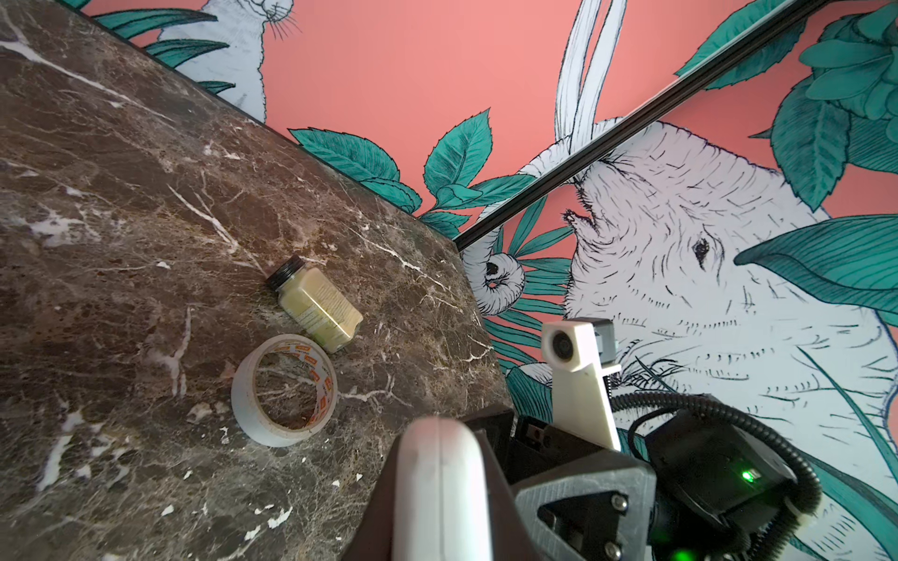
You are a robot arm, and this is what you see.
To put the white tape roll at the black cap near column 294, row 263, which way in the frame must it move? Answer with up or down.
up
Tell me the move, in the camera's own directions (left/right, up/down, forward/back), that brings the beige bottle near column 310, row 298 to where the white tape roll near column 272, row 435 is. Report lengths in cm. A rough figure will do.
left 0 cm, then down 10 cm, then back 7 cm
To be horizontally centred in the wrist-camera photo, does the black cap near column 294, row 263 need to move right or left?
right
